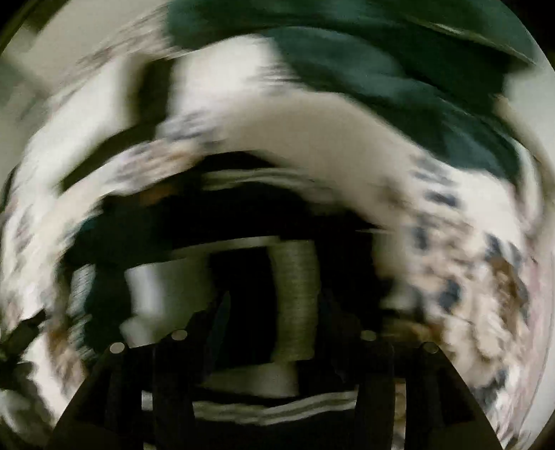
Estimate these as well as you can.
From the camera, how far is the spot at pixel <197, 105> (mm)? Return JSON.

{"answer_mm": 277}

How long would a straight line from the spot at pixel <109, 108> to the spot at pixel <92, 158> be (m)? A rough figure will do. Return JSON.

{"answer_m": 0.09}

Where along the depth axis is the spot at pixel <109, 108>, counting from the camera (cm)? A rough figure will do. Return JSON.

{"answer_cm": 22}

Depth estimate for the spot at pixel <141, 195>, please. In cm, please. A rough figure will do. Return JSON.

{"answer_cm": 25}

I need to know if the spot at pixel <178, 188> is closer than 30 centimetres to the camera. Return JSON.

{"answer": true}

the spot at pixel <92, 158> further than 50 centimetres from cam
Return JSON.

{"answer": false}

